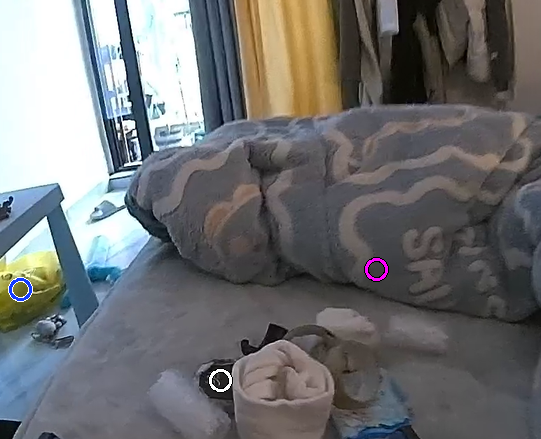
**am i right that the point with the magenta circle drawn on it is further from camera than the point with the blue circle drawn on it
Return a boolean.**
false

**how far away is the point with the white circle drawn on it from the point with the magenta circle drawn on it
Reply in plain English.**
Straight line: 0.205 meters.

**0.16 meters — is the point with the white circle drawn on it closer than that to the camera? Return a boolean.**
false

